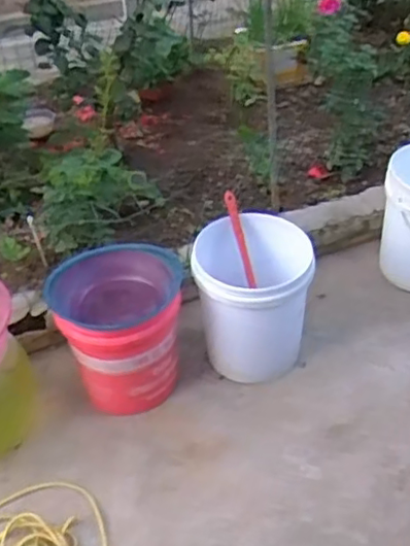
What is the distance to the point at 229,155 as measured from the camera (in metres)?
2.564

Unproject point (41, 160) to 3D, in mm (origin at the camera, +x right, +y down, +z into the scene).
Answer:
(-564, -391, 2326)

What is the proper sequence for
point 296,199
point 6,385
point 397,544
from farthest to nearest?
point 296,199 > point 6,385 > point 397,544

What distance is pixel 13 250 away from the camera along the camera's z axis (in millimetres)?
2098

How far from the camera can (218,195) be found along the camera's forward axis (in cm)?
229.6

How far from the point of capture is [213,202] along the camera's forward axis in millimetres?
2275

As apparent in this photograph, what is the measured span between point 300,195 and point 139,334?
1050 millimetres

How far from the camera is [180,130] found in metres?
2.844

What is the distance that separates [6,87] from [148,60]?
0.534 meters

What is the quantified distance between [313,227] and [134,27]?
0.833 meters

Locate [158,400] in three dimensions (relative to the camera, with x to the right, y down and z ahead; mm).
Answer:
(-126, 344, 1786)

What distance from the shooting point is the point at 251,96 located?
9.077ft

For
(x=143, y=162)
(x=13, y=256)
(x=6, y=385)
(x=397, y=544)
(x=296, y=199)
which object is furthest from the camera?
(x=143, y=162)

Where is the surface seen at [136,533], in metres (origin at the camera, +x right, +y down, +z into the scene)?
(-0.155, 0.591, 1.499)

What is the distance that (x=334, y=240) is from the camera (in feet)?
7.181

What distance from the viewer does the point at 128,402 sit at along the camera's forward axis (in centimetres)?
176.4

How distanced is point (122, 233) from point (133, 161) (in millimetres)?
543

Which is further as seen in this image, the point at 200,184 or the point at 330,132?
the point at 330,132

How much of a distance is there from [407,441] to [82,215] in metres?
1.057

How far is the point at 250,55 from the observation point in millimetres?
2694

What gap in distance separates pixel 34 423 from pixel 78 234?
1.962 feet

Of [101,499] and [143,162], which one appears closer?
[101,499]

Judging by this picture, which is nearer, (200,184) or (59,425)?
(59,425)
